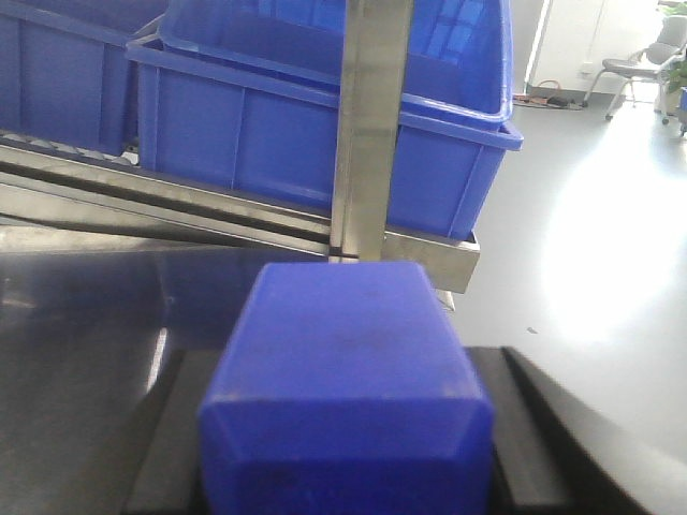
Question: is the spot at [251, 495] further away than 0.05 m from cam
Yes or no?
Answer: yes

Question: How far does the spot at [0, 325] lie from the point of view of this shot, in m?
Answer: About 0.461 m from the camera.

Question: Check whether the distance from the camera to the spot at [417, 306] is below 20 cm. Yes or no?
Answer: yes

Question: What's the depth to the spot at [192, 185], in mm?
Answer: Depth: 651 mm.

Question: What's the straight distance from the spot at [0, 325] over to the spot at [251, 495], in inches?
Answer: 19.1 in or so.

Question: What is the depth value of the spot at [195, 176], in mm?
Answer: Looks like 667 mm.

